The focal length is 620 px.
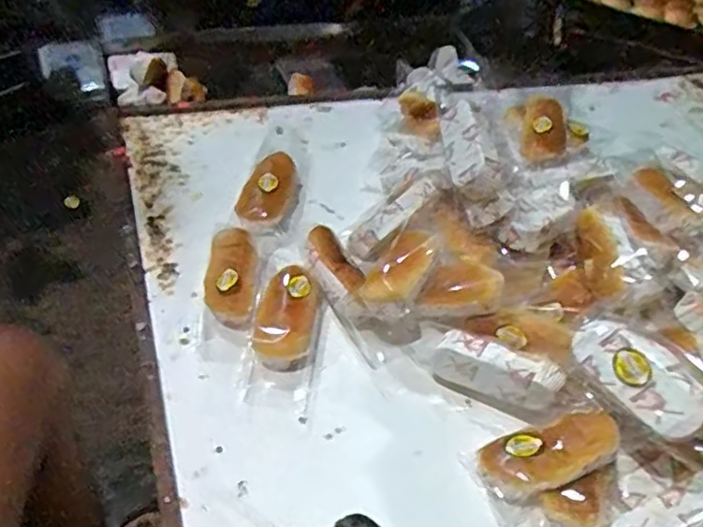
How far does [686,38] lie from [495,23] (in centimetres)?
45.6

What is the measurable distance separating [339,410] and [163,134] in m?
0.552

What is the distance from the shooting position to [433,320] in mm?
760

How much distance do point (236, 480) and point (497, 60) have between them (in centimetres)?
150.5

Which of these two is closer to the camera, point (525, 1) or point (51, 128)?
point (51, 128)

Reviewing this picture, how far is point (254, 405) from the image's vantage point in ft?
2.300

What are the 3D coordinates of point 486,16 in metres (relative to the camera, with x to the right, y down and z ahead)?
(0.350, -0.653, 1.772)

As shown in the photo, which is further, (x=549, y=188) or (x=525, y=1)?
(x=525, y=1)

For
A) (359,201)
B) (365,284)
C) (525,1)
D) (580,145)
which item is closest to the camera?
(365,284)

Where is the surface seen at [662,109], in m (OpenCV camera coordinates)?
(0.581, -0.284, 1.273)

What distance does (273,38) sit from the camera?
1.497m

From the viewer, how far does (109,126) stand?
1.300 m

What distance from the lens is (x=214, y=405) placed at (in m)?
0.693

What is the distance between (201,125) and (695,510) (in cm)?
84.0

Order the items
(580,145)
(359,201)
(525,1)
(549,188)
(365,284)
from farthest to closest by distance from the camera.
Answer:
(525,1), (580,145), (359,201), (549,188), (365,284)

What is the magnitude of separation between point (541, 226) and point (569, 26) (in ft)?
3.561

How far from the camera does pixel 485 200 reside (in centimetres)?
80.1

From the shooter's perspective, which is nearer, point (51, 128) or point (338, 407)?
point (338, 407)

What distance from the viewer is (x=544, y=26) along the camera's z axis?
1.786 metres

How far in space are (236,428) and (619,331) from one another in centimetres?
41.4

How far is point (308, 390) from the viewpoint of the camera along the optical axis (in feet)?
2.378

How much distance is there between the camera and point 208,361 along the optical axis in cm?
73.1

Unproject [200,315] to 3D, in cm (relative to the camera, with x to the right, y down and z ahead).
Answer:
(-19.5, 6.8, 76.9)
